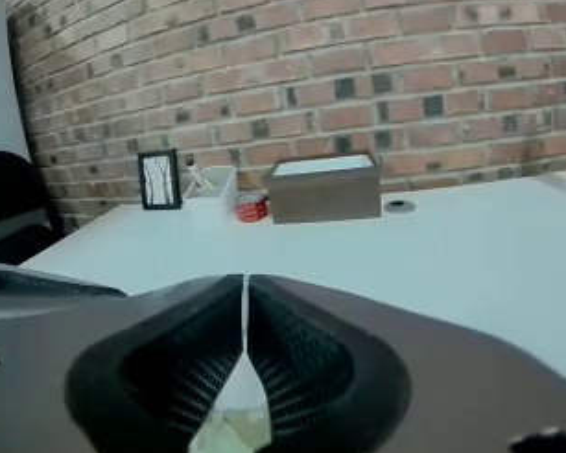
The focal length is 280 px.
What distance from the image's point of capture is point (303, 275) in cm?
39.9

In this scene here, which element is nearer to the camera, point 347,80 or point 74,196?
point 347,80

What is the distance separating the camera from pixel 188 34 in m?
0.49

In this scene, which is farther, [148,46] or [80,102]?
[80,102]

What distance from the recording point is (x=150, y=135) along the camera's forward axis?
628 millimetres

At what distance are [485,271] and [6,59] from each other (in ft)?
3.99

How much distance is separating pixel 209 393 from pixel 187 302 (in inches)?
1.42

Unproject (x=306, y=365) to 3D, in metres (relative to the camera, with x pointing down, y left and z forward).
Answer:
(0.041, -0.007, 0.082)

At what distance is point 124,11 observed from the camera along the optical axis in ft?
1.56

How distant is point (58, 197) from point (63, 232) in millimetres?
131

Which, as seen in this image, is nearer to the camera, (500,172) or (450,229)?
(450,229)

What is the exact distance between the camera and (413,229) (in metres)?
0.45

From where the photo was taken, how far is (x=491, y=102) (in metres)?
0.47

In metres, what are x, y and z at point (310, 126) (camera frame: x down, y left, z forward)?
(-0.208, -0.061, 0.558)

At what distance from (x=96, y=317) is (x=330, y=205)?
0.46m

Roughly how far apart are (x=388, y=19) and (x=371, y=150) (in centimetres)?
27.0

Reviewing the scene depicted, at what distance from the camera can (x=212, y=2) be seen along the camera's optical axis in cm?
45.1

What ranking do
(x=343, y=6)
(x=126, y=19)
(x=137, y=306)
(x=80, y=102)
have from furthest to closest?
(x=80, y=102) > (x=126, y=19) > (x=343, y=6) > (x=137, y=306)

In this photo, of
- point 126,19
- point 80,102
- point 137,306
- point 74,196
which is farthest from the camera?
point 74,196

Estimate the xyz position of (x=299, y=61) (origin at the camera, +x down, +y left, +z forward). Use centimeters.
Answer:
(-32.8, -4.0, 49.5)

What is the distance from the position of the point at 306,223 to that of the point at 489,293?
310mm

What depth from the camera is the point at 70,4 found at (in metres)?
0.47

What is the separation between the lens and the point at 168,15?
1.554 ft
